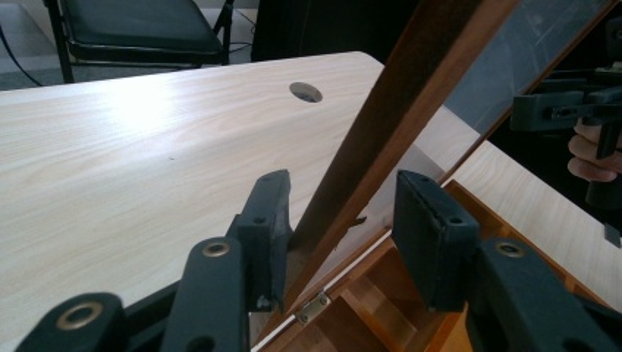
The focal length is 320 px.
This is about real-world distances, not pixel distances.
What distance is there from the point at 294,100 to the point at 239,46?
4.811ft

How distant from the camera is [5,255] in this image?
0.648 ft

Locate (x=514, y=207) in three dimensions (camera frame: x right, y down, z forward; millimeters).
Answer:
(274, 42, 428)

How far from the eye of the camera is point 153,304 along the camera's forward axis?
64 mm

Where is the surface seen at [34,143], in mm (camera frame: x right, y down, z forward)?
(-226, -27, 258)

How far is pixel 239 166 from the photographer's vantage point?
31.4cm

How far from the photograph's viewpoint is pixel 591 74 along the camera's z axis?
0.256 metres

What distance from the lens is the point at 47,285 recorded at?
0.194m

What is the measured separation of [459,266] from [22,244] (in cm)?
25.9

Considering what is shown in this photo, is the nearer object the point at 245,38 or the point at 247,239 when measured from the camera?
the point at 247,239

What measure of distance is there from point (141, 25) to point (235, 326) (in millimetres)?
1057

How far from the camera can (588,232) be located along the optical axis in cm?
44.8

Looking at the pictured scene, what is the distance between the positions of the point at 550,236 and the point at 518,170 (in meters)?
0.133

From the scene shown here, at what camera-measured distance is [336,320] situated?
217 mm

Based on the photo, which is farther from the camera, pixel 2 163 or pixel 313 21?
pixel 313 21

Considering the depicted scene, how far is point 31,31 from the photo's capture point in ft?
4.047

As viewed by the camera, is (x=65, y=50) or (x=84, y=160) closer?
(x=84, y=160)

